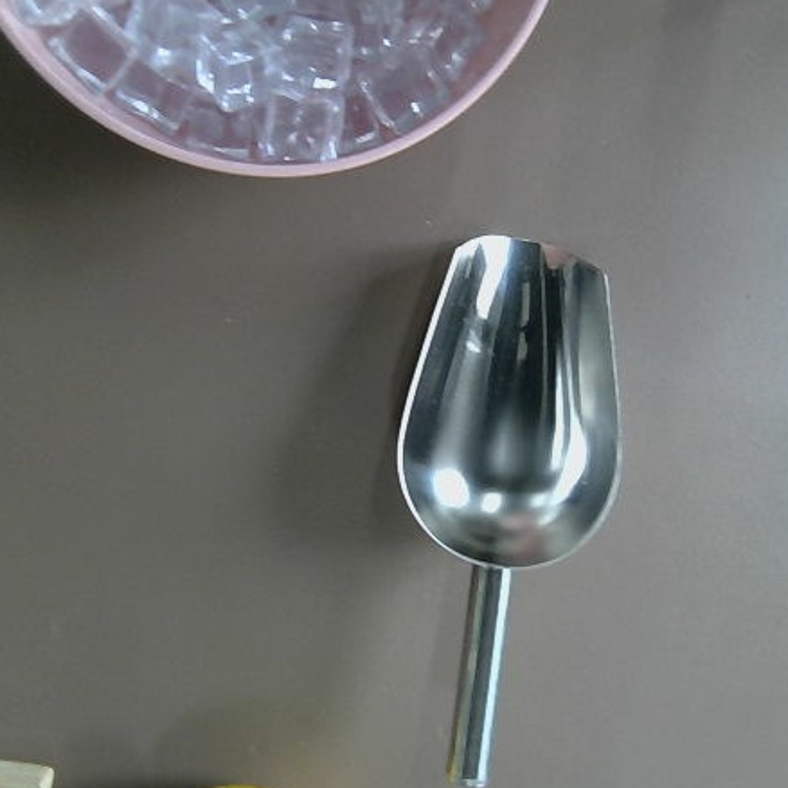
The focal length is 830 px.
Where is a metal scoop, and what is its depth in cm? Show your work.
Location: (510, 425)
Edge pixels: (412, 511), (605, 511)
Size in pixels = 605 − 412 = 193 px
Real size ≈ 8.5 cm
Distance = focal length × real size / size in pixels = 830 × 8.5 / 193 = 36.6 cm
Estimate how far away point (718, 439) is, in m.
0.411
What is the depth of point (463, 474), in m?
0.365
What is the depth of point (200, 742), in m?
0.389
